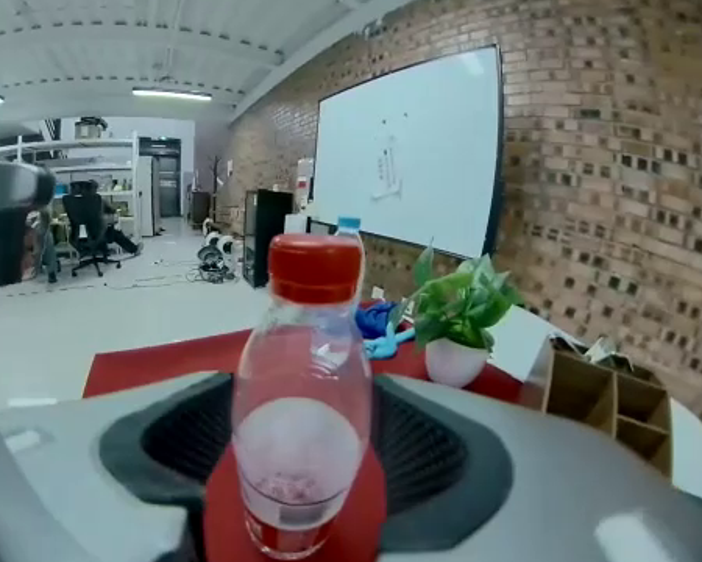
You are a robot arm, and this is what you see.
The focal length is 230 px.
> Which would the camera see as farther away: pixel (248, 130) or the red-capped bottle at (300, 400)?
It would be pixel (248, 130).
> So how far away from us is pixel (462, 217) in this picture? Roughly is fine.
Roughly 96 centimetres.
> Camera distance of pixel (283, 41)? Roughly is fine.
195 centimetres.
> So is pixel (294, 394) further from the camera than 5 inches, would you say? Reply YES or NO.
NO
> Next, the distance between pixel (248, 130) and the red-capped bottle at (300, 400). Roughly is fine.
423 centimetres
